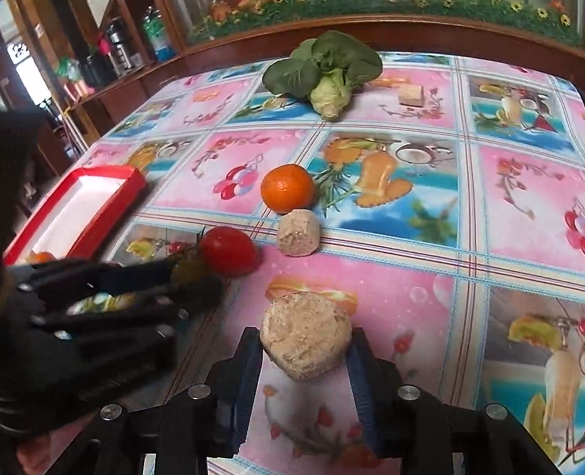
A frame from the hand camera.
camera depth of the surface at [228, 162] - 11.1in
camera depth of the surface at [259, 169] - 10.2in
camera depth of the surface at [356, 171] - 9.0in
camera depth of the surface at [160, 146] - 14.3in
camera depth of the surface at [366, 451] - 4.1in
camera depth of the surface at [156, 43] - 43.9in
